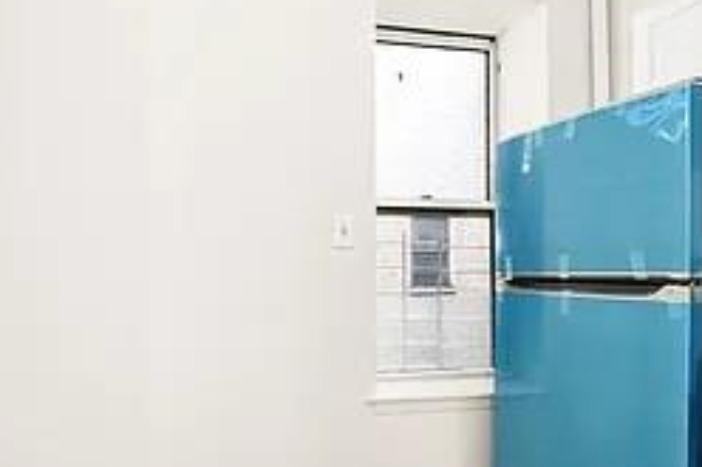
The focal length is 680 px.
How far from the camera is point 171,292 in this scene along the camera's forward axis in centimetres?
255

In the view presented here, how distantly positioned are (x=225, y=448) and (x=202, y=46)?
159 cm

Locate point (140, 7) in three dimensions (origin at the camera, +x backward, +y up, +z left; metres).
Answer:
(-2.02, 0.67, 0.65)

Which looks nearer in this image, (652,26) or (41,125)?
(41,125)

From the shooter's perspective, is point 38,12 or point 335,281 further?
point 335,281

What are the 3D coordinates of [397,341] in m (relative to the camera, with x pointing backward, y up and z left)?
(-3.15, -0.50, -0.18)

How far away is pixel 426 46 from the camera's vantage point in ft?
11.4

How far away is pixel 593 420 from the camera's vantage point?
7.42 feet

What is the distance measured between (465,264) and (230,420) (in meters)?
1.37

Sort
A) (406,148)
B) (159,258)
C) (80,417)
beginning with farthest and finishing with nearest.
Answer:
(406,148)
(159,258)
(80,417)

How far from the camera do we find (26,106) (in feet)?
6.07

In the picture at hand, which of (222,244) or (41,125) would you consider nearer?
(41,125)

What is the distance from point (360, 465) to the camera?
2.81m

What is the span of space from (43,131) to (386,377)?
6.06 feet

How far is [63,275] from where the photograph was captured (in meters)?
1.85

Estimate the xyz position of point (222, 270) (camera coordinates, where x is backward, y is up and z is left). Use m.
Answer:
(-2.64, -0.15, 0.53)

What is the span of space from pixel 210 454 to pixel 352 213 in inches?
44.9

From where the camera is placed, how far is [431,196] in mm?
3324

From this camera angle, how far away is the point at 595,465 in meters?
2.23

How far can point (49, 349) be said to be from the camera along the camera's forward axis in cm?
182

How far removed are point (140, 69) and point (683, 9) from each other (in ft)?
6.10

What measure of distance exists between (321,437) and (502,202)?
1.18 meters

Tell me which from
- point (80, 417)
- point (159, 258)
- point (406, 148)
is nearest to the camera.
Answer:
point (80, 417)
